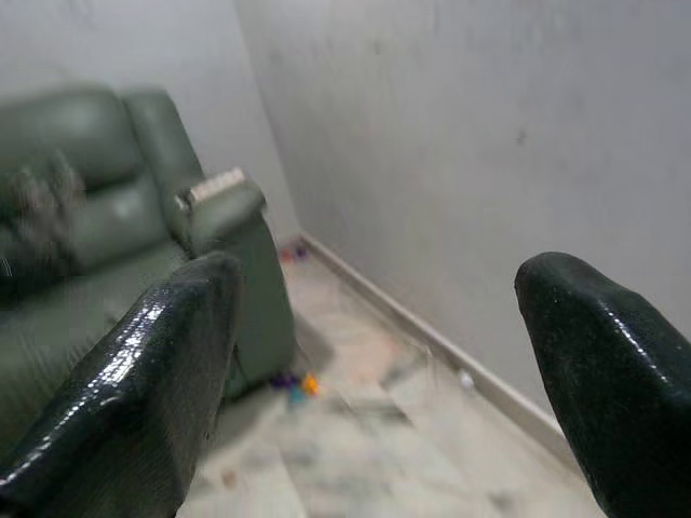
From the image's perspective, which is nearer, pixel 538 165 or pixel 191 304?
pixel 191 304

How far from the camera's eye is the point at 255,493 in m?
0.96

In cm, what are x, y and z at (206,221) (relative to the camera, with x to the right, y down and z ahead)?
(-34.0, -8.1, 104.4)

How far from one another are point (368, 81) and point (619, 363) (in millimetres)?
1043

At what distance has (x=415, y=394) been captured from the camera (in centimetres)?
109.9

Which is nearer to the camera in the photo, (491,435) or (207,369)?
(207,369)

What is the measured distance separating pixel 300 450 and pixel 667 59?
0.99m

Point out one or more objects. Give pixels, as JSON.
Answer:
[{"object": "green sofa", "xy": [97, 204]}]

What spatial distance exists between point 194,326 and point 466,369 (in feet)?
3.54

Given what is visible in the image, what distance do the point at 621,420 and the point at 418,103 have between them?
892 mm

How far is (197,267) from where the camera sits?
0.09 m

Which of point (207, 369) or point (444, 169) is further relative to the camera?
point (444, 169)

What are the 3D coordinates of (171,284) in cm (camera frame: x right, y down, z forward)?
(-3.1, 0.5, 7.6)

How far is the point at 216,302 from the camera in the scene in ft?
0.27

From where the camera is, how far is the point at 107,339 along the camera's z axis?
6.5 centimetres

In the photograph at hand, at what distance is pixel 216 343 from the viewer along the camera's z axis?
0.271ft

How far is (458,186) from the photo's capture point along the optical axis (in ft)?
2.86

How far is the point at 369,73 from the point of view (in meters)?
1.00
